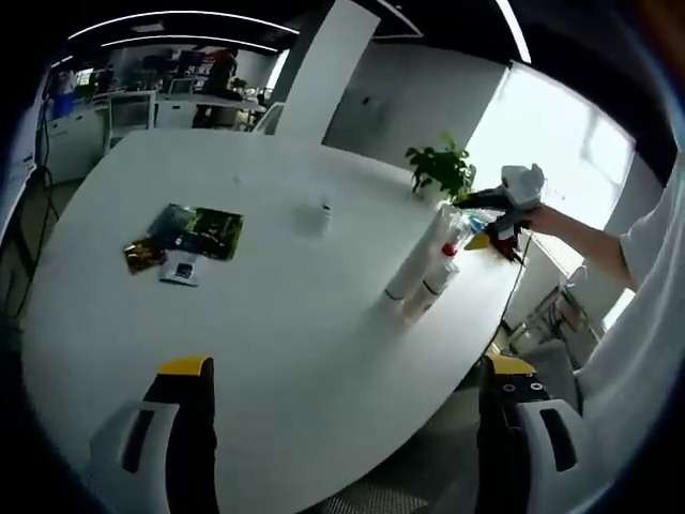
Depth-wise, which is further back, the potted plant or the point at (338, 115)?
The point at (338, 115).
How far is the white table at (268, 343) from me, looking through this camera?
Roughly 23.0 cm.
The tall white tube at (412, 257) is how far from the camera?
Roughly 29.3 cm.
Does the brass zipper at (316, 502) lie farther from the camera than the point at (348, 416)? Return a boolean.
Not visible.
